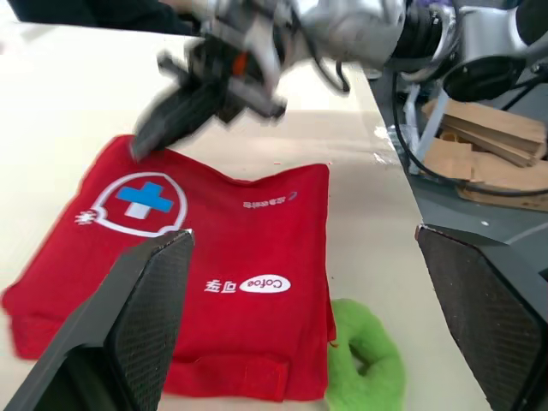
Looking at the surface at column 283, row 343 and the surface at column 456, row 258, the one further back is the surface at column 283, row 343.
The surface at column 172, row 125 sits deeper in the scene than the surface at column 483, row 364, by 155 mm.
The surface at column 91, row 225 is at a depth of 207 mm.
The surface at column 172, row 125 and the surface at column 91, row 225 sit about 83 mm from each other.
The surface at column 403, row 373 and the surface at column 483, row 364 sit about 143 mm from each other.
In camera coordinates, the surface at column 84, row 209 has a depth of 213 mm.
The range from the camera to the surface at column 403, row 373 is 197 mm.
